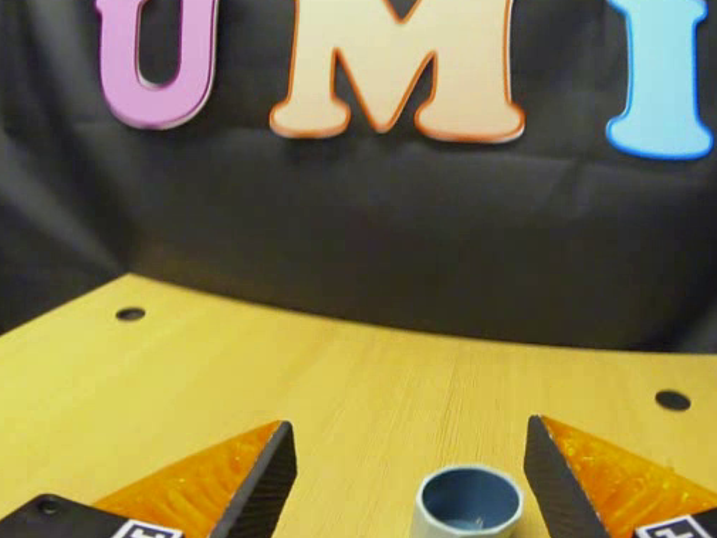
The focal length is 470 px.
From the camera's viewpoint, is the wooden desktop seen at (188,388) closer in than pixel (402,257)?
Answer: yes
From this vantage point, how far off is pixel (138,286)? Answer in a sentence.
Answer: It's roughly 82.3 centimeters from the lens.
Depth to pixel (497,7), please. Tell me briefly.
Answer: Close to 51.2 centimeters.
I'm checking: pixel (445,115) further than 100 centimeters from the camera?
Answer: no
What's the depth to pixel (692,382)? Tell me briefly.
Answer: Estimated at 53.8 centimeters.
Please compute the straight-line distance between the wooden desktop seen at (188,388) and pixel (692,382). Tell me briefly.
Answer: Looks like 72.3 centimeters.
